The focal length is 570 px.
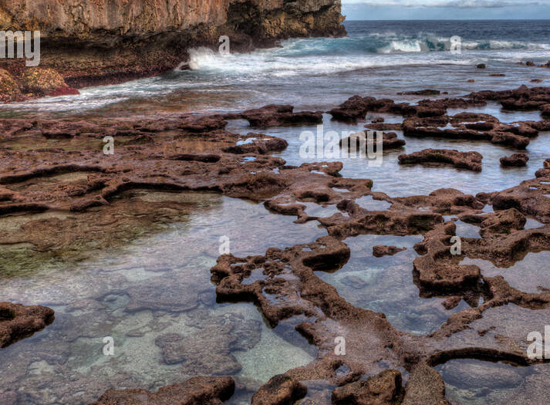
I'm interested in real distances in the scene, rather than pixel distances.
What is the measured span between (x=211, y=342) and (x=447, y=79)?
2662 cm

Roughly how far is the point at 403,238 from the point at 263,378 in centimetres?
354

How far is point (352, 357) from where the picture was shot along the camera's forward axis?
4.94 metres

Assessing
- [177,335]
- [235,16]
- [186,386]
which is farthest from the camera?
[235,16]

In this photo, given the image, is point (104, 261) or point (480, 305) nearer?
point (480, 305)

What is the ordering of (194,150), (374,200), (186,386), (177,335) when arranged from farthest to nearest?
(194,150) → (374,200) → (177,335) → (186,386)

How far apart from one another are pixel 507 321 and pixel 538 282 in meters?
1.08

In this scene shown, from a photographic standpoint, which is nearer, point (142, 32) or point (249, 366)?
point (249, 366)

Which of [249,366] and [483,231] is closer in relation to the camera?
[249,366]

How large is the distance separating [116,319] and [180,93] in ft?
66.3

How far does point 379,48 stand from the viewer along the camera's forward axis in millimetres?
65036

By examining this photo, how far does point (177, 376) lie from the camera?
490cm

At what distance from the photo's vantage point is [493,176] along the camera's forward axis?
10562 mm

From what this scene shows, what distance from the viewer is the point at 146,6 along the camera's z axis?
28.7 metres

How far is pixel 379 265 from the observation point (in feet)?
22.6

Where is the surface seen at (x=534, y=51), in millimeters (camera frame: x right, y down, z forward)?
(26111, -15254, 54461)

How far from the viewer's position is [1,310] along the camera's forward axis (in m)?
5.93

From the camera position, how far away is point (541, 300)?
5618mm

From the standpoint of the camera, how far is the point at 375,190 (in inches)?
381

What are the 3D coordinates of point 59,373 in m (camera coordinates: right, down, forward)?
(-1.76, 1.41, 5.03)

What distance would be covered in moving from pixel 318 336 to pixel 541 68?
35.2m

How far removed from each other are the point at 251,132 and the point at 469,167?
6.65 m

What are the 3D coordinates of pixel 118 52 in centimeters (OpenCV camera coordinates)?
(-773, -755, 2935)
